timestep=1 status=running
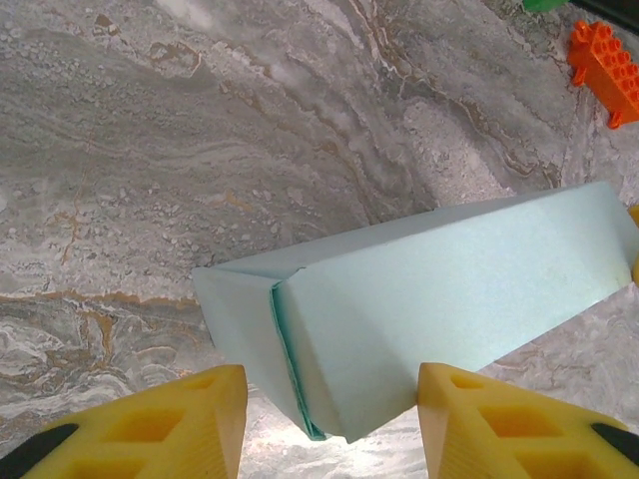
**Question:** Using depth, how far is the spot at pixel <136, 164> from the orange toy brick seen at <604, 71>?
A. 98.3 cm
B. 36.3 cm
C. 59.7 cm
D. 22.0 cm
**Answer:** B.

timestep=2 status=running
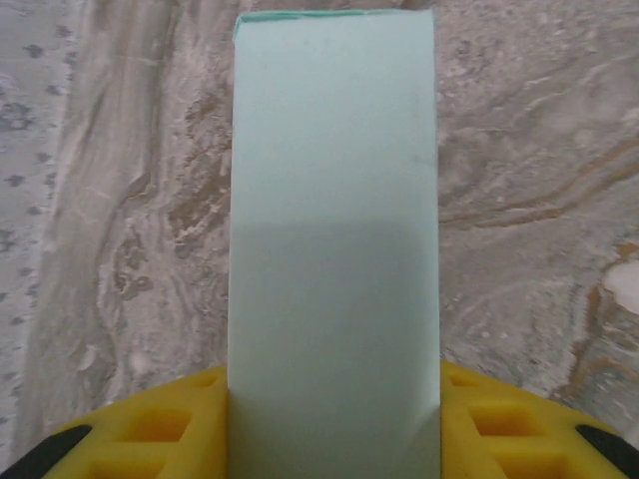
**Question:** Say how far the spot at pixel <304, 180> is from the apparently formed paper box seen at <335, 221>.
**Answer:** 1.0 cm

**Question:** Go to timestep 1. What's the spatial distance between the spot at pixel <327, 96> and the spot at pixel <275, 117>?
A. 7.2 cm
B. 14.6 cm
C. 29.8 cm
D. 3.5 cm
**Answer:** D.

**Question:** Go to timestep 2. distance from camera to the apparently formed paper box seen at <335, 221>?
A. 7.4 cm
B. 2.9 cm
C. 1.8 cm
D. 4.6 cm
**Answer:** A.

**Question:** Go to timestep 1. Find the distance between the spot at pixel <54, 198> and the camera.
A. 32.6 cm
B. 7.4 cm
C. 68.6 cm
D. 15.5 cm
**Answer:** D.

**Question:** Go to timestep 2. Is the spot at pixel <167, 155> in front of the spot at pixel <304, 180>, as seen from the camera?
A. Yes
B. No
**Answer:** B.

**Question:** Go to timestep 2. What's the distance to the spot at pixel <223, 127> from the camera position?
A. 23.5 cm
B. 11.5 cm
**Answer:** A.

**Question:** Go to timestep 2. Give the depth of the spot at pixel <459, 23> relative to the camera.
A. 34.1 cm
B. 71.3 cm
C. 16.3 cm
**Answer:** C.

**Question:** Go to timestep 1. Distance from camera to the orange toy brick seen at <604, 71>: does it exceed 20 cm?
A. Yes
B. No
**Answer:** A.

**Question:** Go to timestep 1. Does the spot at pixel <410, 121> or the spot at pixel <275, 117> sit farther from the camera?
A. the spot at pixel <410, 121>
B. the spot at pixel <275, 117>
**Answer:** A.

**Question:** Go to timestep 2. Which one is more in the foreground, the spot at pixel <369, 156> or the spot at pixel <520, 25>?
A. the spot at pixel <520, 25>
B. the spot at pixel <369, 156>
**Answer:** B.

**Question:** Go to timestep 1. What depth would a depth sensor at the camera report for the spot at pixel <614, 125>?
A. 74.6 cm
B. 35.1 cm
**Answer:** B.

